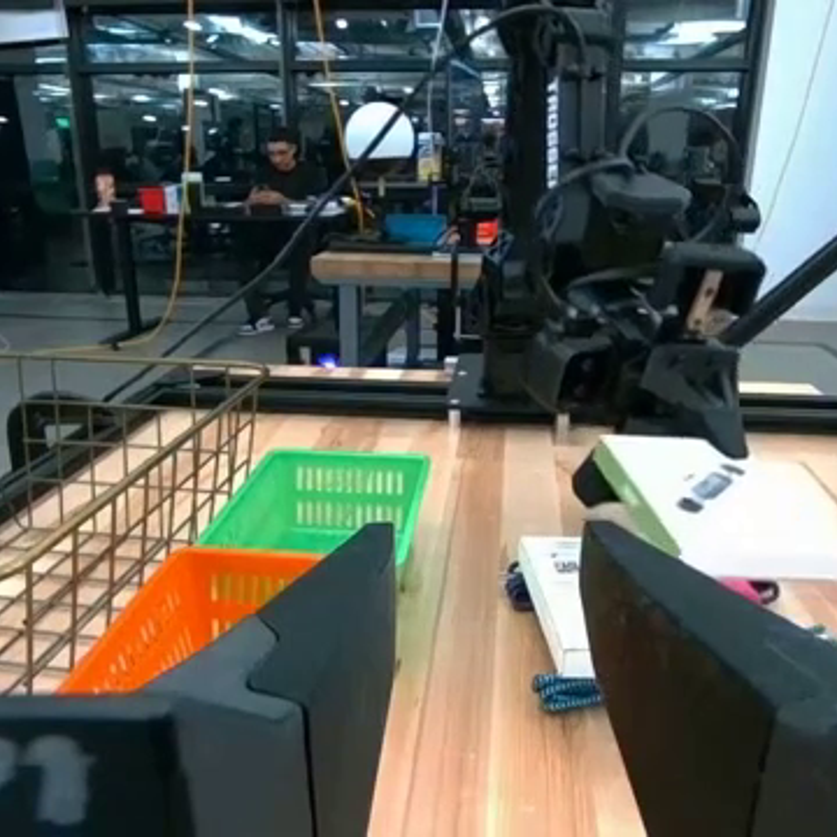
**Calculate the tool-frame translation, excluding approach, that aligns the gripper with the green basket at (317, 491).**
3.5 inches to the left; 6.6 inches down

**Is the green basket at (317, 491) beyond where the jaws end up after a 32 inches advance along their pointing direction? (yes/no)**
no

